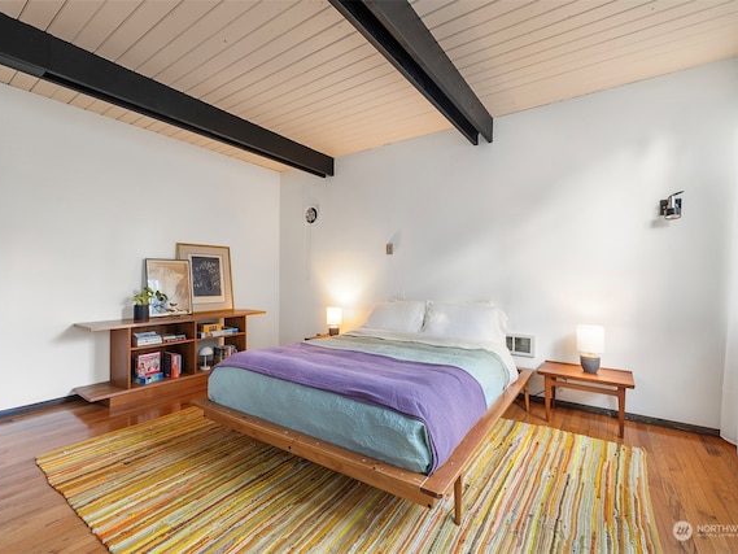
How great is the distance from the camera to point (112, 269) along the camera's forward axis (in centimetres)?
336

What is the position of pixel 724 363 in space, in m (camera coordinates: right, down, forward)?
(2.53, 0.62, 2.64)

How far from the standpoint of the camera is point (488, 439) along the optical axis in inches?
103

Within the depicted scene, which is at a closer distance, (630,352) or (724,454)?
(724,454)

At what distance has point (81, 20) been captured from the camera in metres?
2.04

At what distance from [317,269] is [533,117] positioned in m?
3.00

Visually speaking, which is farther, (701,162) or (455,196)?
(455,196)

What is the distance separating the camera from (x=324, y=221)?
472 cm

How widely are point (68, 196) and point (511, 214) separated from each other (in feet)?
13.4

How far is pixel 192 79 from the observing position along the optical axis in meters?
2.70

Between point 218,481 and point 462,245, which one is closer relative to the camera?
point 218,481

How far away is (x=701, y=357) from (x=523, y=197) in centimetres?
181

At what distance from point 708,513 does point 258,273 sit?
15.1 ft

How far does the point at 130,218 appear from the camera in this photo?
11.4ft

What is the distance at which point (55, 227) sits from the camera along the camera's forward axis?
9.77 ft

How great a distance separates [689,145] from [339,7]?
9.16 feet

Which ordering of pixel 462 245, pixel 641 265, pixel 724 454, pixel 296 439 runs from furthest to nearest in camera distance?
pixel 462 245, pixel 641 265, pixel 724 454, pixel 296 439

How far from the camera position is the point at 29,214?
283cm

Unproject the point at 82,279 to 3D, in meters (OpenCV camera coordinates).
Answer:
(-2.66, 0.02, 3.15)

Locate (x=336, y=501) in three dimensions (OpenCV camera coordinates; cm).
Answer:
(-18, 119, 187)

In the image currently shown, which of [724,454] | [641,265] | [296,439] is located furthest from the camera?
[641,265]

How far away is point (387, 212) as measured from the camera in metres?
4.21

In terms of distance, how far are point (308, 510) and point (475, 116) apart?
315 centimetres
